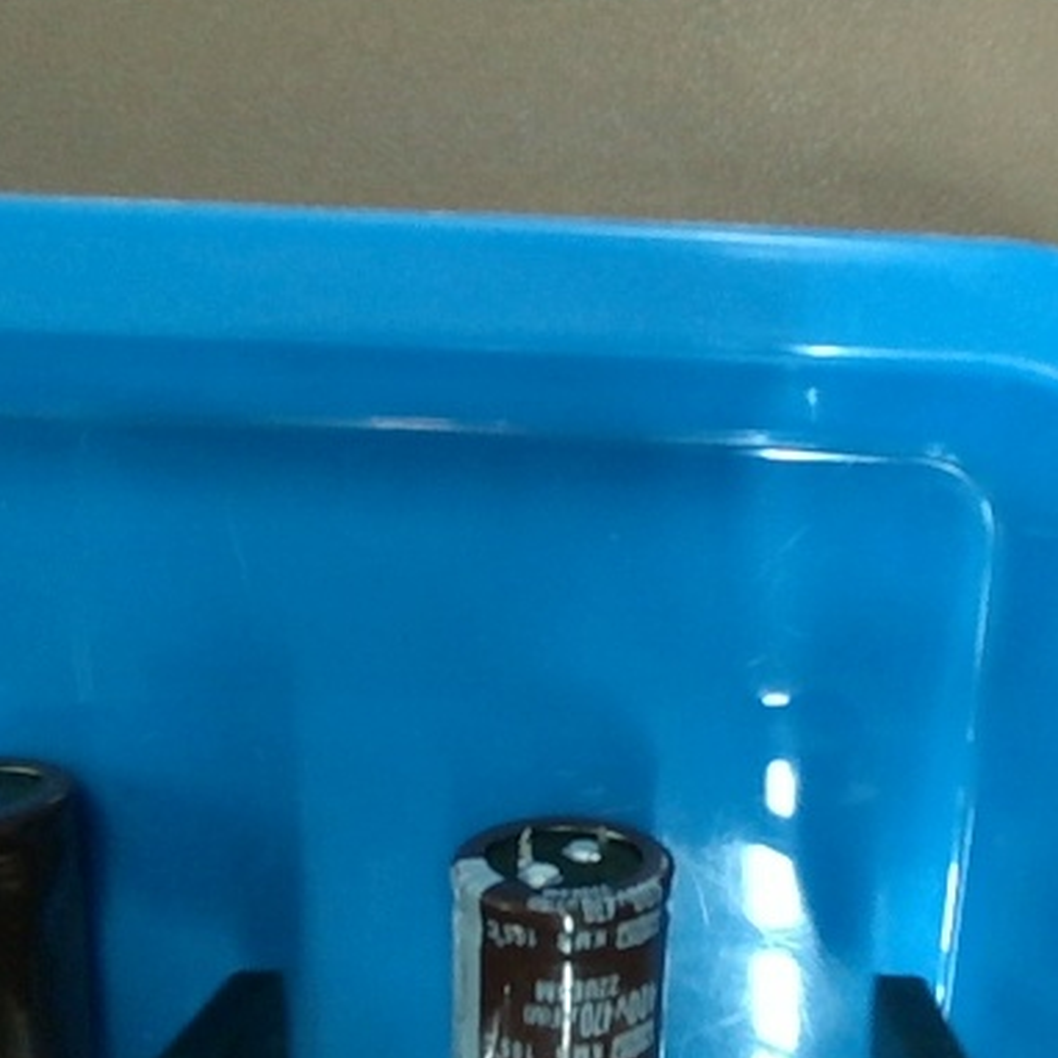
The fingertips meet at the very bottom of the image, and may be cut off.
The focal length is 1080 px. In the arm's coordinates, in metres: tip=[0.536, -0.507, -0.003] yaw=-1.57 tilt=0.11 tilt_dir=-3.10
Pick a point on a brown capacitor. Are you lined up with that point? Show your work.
Brown capacitor: pixel (563, 1012)
Going straight down, the gripper lands at: (578, 1041)
Gap right in the image ≈ 0.001 m
Gap up in the image ≈ 0.020 m
Image right, in the arm's axes = (cos(yaw), sin(yaw)) = (cos(-1.57), sin(-1.57)) = (0.001, -1.000)
Image up, in the arm's axes = (-sin(yaw), cos(yaw)) = (1.000, 0.001)
Move = gap right × image right + gap up × image up = 0.001 × (0.001, -1.000) + 0.020 × (1.000, 0.001) = (0.020, -0.001) m
Target = tip + move = (0.536, -0.507) + (0.020, -0.001) = (0.556, -0.508) m
Distance to move = √(0.020² + (-0.001)²) = 0.02002 m
Lined up (within 0.02 m)? 0.02002 ≥ 0.02, so no
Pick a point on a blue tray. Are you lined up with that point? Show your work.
Blue tray: pixel (585, 264)
Going straight down, the gripper lands at: (578, 1041)
Gap right in the image ≈ 0.006 m
Gap up in the image ≈ 0.110 m
Image right, in the arm's axes = (cos(yaw), sin(yaw)) = (cos(-1.57), sin(-1.57)) = (0.001, -1.000)
Image up, in the arm's axes = (-sin(yaw), cos(yaw)) = (1.000, 0.001)
Move = gap right × image right + gap up × image up = 0.006 × (0.001, -1.000) + 0.110 × (1.000, 0.001) = (0.110, -0.006) m
Target = tip + move = (0.536, -0.507) + (0.110, -0.006) = (0.646, -0.513) m
Distance to move = √(0.110² + (-0.006)²) = 0.110 m
Lined up (within 0.02 m)? 0.110 ≥ 0.02, so no
